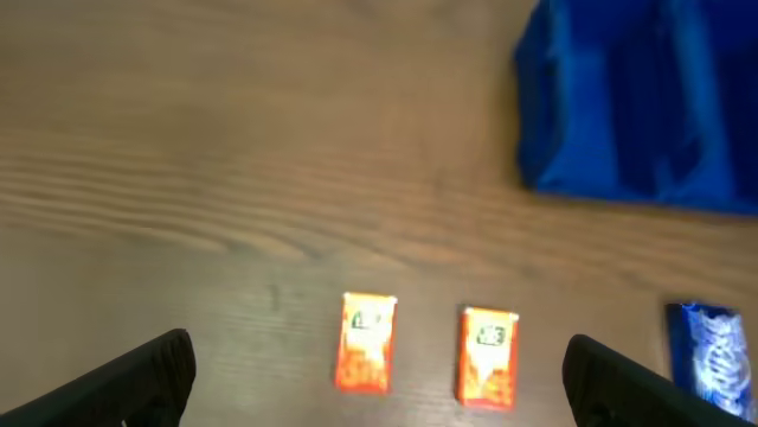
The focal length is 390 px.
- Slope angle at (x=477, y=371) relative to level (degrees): 4°
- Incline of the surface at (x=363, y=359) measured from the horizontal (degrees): 4°
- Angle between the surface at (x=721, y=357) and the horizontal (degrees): 1°
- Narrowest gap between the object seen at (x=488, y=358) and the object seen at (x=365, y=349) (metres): 0.05 m
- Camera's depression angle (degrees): 72°
